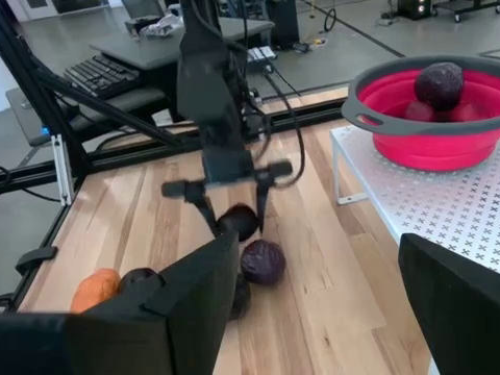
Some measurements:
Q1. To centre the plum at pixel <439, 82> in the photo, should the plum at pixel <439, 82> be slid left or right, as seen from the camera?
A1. left

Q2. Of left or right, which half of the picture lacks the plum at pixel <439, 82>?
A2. left

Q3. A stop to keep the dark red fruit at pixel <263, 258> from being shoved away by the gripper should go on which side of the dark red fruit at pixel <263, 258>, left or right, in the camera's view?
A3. left

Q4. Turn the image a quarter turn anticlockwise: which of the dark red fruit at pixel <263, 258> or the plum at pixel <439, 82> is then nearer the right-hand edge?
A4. the dark red fruit

